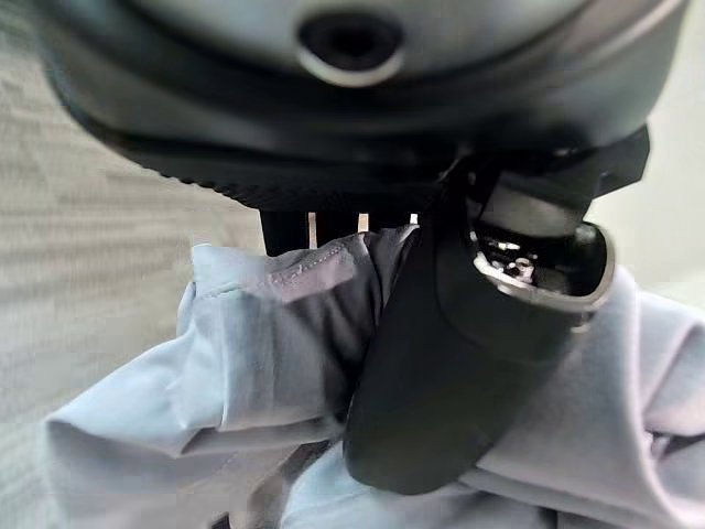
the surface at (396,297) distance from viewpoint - 8.0 cm
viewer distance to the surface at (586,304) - 6.2 cm
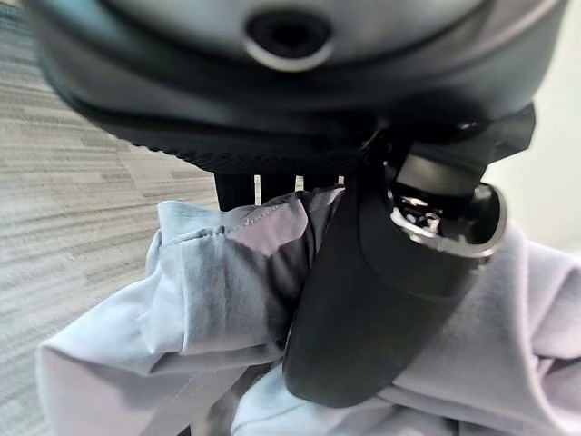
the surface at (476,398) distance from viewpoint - 8.6 cm
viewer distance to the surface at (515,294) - 8.1 cm
